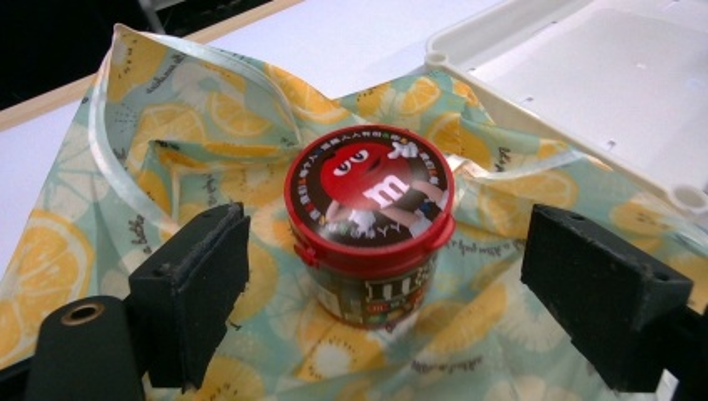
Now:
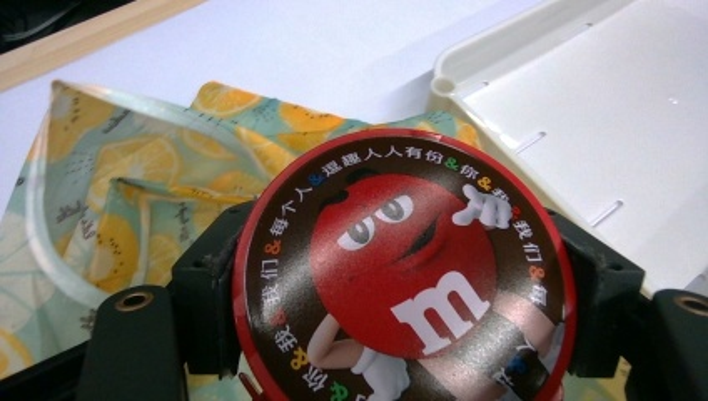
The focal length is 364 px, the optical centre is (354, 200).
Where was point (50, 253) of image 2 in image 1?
[108, 155]
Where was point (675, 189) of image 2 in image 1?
[661, 129]
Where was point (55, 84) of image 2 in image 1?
[118, 27]
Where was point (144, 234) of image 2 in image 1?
[175, 200]
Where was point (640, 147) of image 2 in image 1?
[621, 102]
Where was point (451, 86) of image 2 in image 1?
[443, 57]
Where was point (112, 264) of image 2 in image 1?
hidden
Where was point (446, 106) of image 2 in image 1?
[441, 69]
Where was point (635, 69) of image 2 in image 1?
[602, 48]
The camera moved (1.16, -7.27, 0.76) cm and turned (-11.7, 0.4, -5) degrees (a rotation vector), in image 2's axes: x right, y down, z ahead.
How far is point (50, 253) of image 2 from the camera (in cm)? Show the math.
Match in image 1: (108, 155)
Lens distortion: small
Without the rotation = (108, 155) rotated by (11.7, -0.4, 5) degrees = (99, 53)
Shift in y = 53 - 253 = -200 px
Pixels from centre = 53 - 200 = -147 px
Depth = (focal length · move down - pixels from centre · move ahead) / shift = (364 · (-7.27) - (-147) · 0.76) / (-200) = (-2646.28 - (-111.72)) / (-200) = -2534.56 / (-200) = 12.7 cm
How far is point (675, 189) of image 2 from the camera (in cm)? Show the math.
Match in image 1: (661, 129)
Lens distortion: small
Without the rotation = (661, 129) rotated by (11.7, -0.4, 5) degrees = (682, 78)
Shift in y = 78 - 189 = -111 px
Pixels from centre = 78 - 200 = -122 px
Depth = (focal length · move down - pixels from centre · move ahead) / shift = (364 · (-7.27) - (-122) · 0.76) / (-111) = (-2646.28 - (-92.72)) / (-111) = -2553.56 / (-111) = 23.0 cm
